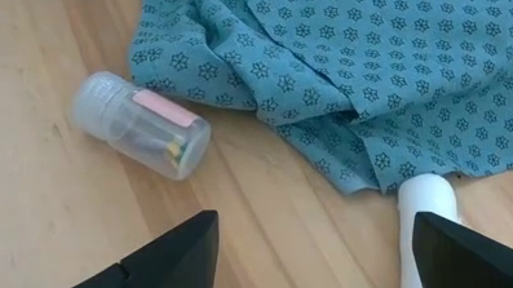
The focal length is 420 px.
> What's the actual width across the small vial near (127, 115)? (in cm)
About 3.3 cm.
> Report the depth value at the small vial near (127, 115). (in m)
About 0.195 m.
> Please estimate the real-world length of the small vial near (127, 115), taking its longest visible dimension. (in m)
About 0.065 m.
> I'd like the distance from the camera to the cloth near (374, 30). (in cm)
About 26.5 cm.
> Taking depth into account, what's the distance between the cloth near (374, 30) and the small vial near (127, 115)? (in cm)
About 16.1 cm.
